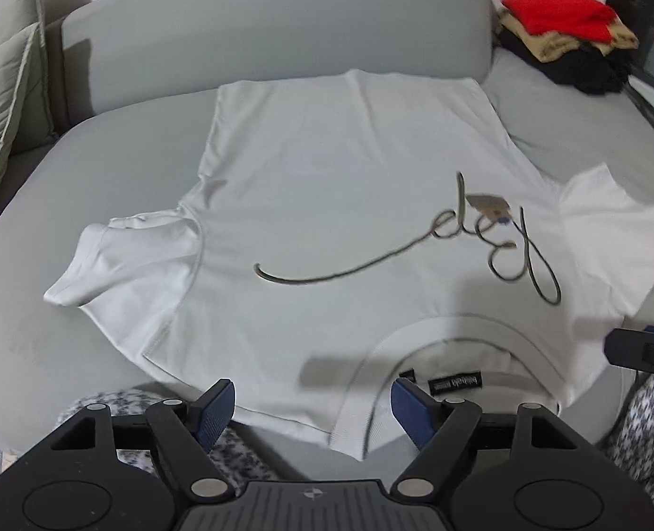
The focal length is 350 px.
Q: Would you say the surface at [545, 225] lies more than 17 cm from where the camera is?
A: Yes
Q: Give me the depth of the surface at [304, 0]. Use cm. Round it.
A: 49
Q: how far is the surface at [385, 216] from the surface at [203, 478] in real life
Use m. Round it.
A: 0.29
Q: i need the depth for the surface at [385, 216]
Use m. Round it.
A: 0.33
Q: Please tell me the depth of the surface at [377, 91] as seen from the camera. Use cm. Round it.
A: 50
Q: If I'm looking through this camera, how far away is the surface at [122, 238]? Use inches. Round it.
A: 11
